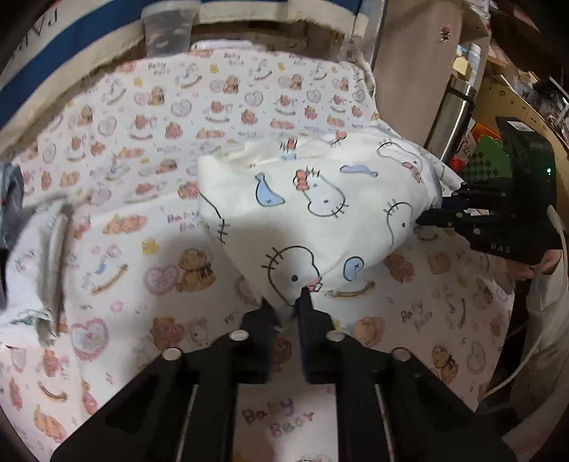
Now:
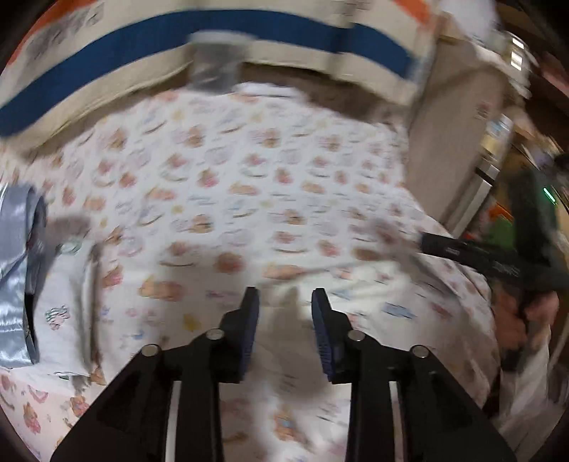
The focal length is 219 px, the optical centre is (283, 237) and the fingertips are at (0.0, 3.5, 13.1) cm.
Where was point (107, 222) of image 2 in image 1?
[82, 191]
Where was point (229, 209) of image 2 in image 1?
[194, 151]
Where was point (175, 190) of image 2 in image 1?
[142, 147]
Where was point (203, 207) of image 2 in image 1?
[169, 154]
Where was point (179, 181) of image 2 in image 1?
[145, 138]
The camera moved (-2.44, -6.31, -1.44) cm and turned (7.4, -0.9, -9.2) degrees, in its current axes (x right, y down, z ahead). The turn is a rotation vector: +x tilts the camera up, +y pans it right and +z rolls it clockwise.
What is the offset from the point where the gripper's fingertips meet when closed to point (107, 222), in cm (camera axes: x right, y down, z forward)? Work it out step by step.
Match in image 1: (82, 191)
Lens distortion: too large to triangulate
Depth ≈ 23.0 cm
Right of the camera ≈ -24.4 cm
Down from the camera ≈ -2.1 cm
Offset = (right, down, depth) - fingertips = (-24.4, -2.1, 23.0) - (0.0, 3.5, 13.1) = (-24.4, -5.6, 9.9) cm
Between the fingers? no
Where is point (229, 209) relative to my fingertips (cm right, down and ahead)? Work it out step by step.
Match in image 1: (194, 151)
Lens distortion: too large to triangulate
Depth ≈ 29.8 cm
Right of the camera ≈ -7.6 cm
Down from the camera ≈ -3.9 cm
Offset = (right, down, depth) - fingertips = (-7.6, -3.9, 29.8) - (0.0, 3.5, 13.1) = (-7.6, -7.4, 16.7) cm
Between the fingers? no
